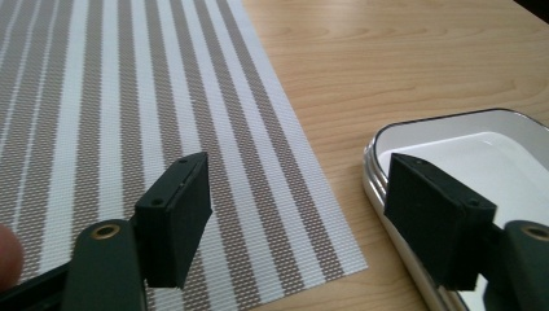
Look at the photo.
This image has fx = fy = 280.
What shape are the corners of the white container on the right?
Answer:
Rounded
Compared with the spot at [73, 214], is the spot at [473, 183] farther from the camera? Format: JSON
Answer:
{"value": true}
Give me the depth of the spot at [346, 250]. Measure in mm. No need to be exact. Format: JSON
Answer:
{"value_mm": 153}
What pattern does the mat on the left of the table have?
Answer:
Grey-brown and white stripes
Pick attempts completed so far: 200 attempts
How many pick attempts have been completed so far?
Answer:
200 attempts
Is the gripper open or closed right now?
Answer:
The gripper is open, with a wide gap between its two black fingers.
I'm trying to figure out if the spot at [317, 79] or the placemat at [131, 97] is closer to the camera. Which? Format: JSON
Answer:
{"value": "placemat at [131, 97]"}
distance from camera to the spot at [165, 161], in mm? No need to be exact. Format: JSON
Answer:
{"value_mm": 165}
